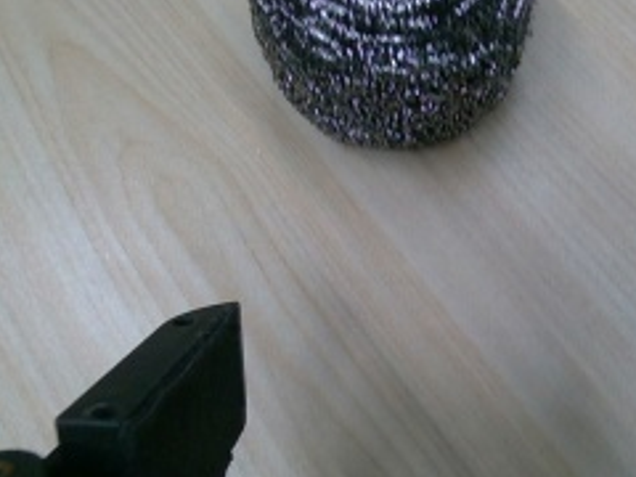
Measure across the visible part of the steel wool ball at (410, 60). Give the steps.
Real span: about 5.4 cm
Edges: (266, 60), (518, 60)
Span in pixels = 518 - 266 = 252 px
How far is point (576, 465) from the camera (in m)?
0.124
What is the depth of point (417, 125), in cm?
12.5
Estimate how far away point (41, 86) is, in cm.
15.1
